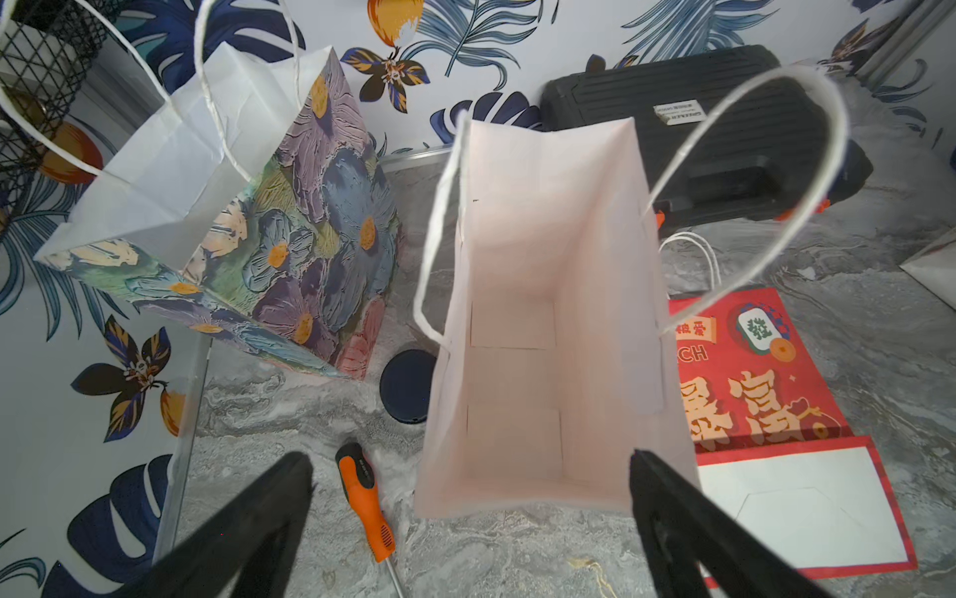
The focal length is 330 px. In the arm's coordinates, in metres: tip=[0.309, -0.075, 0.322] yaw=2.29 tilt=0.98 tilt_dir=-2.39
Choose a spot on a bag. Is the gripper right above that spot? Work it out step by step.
Bag: pixel (260, 256)
Spot straight below the gripper: (487, 478)
Gap right in the picture ~ -0.147 m
Gap up in the picture ~ 0.123 m
Picture right, in the arm's axes = (cos(yaw), sin(yaw)) = (cos(2.29), sin(2.29)) = (-0.659, 0.752)
Picture up, in the arm's axes = (-sin(yaw), cos(yaw)) = (-0.752, -0.659)
Move = gap right * picture right + gap up * picture up = -0.147 * (-0.659, 0.752) + 0.123 * (-0.752, -0.659) = (0.004, -0.192) m
New position = tip + move = (0.309, -0.075) + (0.004, -0.192) = (0.313, -0.267) m
Distance to move = sqrt(0.004**2 + (-0.192)**2) = 0.192 m
Lined up (within 0.02 m)? 0.192 >= 0.02, so no
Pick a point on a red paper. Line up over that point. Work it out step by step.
Red paper: pixel (758, 399)
Spot straight below the gripper: (487, 478)
Gap right in the picture ~ 0.307 m
Gap up in the picture ~ 0.071 m
Picture right, in the arm's axes = (cos(yaw), sin(yaw)) = (cos(2.29), sin(2.29)) = (-0.659, 0.752)
Picture up, in the arm's axes = (-sin(yaw), cos(yaw)) = (-0.752, -0.659)
Move = gap right * picture right + gap up * picture up = 0.307 * (-0.659, 0.752) + 0.071 * (-0.752, -0.659) = (-0.256, 0.184) m
New position = tip + move = (0.309, -0.075) + (-0.256, 0.184) = (0.053, 0.109) m
Distance to move = sqrt((-0.256)**2 + 0.184**2) = 0.315 m
Lined up before moving (within 0.02 m)? 0.315 >= 0.02, so no
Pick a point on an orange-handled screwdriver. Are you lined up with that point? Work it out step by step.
Orange-handled screwdriver: pixel (356, 474)
Spot straight below the gripper: (487, 478)
Gap right in the picture ~ -0.135 m
Gap up in the picture ~ 0.004 m
Picture right, in the arm's axes = (cos(yaw), sin(yaw)) = (cos(2.29), sin(2.29)) = (-0.659, 0.752)
Picture up, in the arm's axes = (-sin(yaw), cos(yaw)) = (-0.752, -0.659)
Move = gap right * picture right + gap up * picture up = -0.135 * (-0.659, 0.752) + 0.004 * (-0.752, -0.659) = (0.086, -0.104) m
New position = tip + move = (0.309, -0.075) + (0.086, -0.104) = (0.395, -0.179) m
Distance to move = sqrt(0.086**2 + (-0.104)**2) = 0.135 m
Lined up (within 0.02 m)? 0.135 >= 0.02, so no
